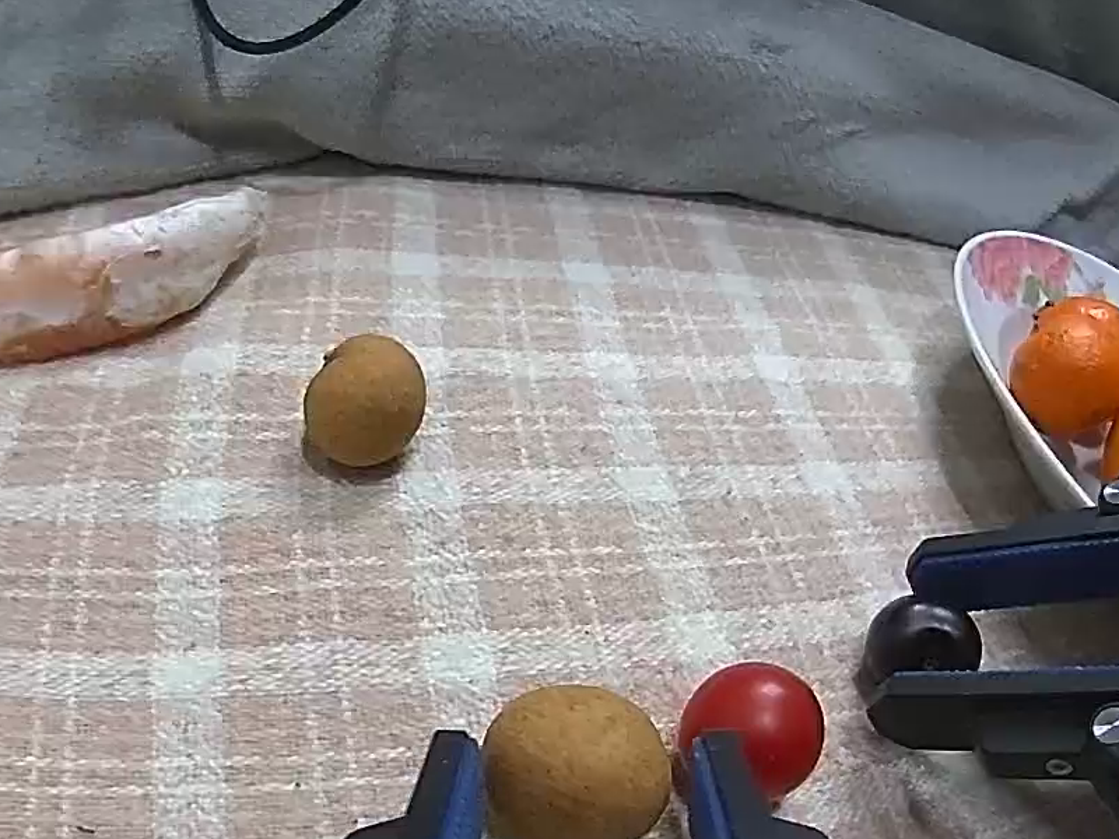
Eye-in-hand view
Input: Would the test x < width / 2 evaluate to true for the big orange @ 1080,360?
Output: no
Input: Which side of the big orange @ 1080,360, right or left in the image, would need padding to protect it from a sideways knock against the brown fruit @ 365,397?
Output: left
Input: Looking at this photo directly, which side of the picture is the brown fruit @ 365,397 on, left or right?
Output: left
